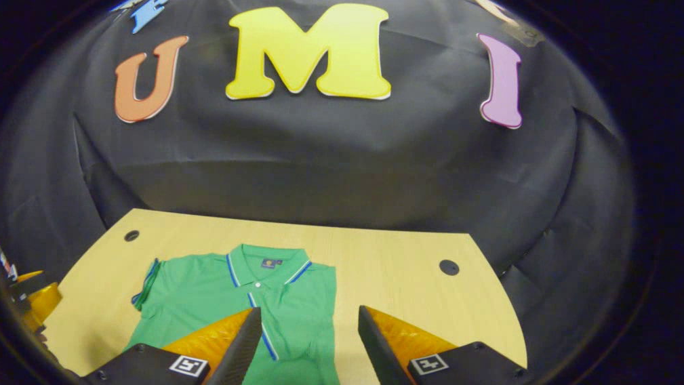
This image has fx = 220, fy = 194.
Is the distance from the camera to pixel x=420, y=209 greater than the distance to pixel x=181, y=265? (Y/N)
Y

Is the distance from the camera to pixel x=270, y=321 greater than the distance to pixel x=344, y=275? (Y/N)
N

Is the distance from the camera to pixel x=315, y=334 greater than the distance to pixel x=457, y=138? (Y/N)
N

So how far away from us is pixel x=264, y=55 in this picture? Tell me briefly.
14.3 inches from the camera.

